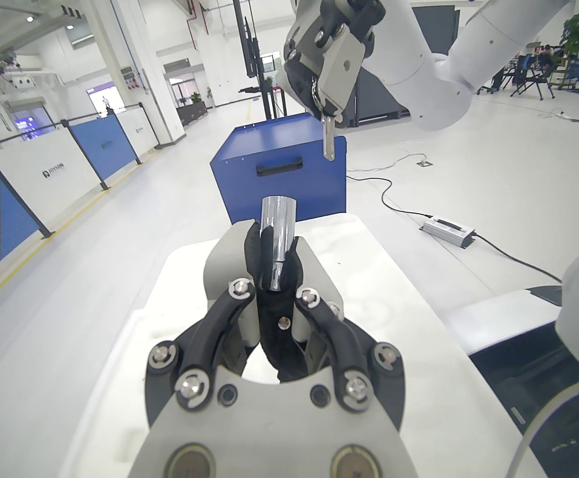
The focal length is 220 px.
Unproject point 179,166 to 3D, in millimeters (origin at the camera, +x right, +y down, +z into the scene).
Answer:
(-1759, -1379, 3867)

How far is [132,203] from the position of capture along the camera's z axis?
2869 mm

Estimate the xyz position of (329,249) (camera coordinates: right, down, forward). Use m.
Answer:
(0.137, 0.017, 0.561)

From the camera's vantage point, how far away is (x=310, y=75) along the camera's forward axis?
14.5 cm

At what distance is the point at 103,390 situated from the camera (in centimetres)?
32.9

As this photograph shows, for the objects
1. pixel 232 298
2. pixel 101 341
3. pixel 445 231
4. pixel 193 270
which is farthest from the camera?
pixel 445 231

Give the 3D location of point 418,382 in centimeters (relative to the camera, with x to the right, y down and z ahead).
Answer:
(20.2, 20.0, 29.4)

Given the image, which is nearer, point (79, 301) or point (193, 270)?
point (193, 270)

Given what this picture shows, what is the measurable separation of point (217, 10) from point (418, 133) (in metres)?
6.42

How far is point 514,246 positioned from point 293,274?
71.03 inches

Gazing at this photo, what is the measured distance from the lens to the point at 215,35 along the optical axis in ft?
18.64

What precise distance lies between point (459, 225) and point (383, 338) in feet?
4.62

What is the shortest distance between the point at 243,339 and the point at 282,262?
0.04m

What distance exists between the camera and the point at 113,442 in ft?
0.88

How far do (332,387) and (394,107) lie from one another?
466.4 cm

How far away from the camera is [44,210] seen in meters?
2.63

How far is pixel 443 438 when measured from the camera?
0.24 metres

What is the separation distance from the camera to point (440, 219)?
1401 mm

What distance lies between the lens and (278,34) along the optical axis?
16.459ft

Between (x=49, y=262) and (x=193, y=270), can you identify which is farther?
(x=49, y=262)

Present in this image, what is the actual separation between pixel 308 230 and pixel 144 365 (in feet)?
1.63

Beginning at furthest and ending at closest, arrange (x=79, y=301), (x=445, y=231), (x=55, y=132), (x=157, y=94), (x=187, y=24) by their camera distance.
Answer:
(x=187, y=24)
(x=157, y=94)
(x=55, y=132)
(x=79, y=301)
(x=445, y=231)

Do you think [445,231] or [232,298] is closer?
[232,298]
